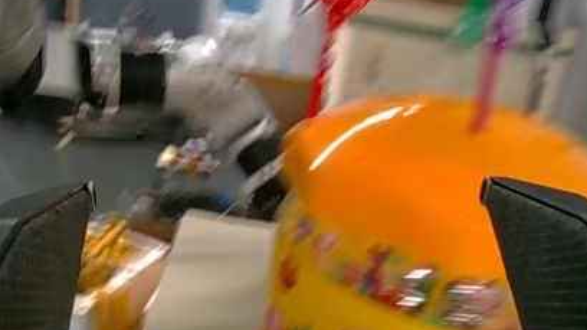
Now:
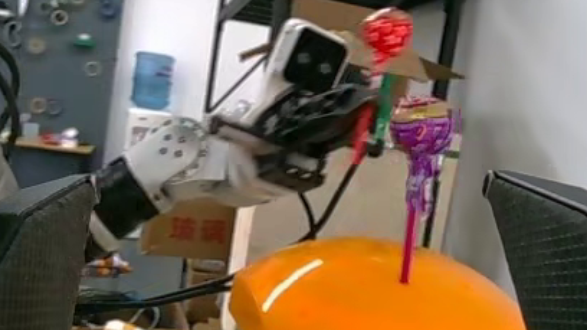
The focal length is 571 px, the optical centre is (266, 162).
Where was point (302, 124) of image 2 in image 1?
moved
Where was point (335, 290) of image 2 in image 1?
[397, 139]
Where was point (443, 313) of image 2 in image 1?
[522, 166]
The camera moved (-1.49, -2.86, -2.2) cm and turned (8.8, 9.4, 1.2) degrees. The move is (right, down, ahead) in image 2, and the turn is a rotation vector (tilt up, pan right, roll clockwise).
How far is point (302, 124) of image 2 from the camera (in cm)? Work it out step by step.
Match in image 1: it moved, so can't triangulate
Depth by eye: about 35.6 cm
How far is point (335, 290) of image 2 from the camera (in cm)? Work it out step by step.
Match in image 1: (397, 139)
Lens distortion: small
With the camera's turn undone = (397, 139) rotated by (-8.8, -9.4, -1.2) degrees = (302, 225)
Parallax in y = 225 - 290 = -65 px
Pixels from centre = 225 - 162 = 63 px
Depth = (focal length * move down - pixels from centre * move ahead) / parallax = (571 * (-2.86) - 63 * (-2.2)) / (-65) = (-1633.06 - (-138.6)) / (-65) = -1494.46 / (-65) = 23.0 cm
